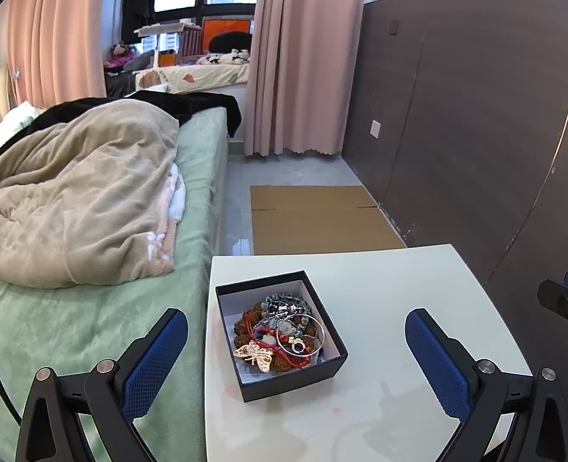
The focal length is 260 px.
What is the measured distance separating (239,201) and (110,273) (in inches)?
40.63

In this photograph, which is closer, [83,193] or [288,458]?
[288,458]

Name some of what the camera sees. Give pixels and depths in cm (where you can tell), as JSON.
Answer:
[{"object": "beige blanket", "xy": [81, 194], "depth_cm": 38.5}, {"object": "dark panelled wall", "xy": [483, 131], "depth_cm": 61.3}, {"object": "open black box", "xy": [293, 383], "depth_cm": 21.9}, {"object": "bed", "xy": [81, 321], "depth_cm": 26.1}, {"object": "silver bangle", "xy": [300, 336]}, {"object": "white table", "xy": [378, 427], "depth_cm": 20.1}]

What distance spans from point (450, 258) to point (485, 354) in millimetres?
196

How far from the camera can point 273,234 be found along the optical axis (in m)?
1.127

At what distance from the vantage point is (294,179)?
5.018 feet

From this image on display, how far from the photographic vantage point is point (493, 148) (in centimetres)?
58.5

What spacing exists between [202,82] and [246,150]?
21.72 inches

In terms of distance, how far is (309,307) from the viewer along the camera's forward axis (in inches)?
11.25

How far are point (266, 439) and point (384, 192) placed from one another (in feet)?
4.278

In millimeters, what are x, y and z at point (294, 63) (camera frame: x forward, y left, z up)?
(1346, -55, 1014)

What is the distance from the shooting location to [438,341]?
0.244ft

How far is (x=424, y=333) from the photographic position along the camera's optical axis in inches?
3.25

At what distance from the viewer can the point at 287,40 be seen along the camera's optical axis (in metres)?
1.223

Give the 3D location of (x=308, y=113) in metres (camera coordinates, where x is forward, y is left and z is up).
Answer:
(1.572, -0.153, 0.764)

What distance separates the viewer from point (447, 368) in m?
0.063

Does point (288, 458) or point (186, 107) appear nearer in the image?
point (288, 458)
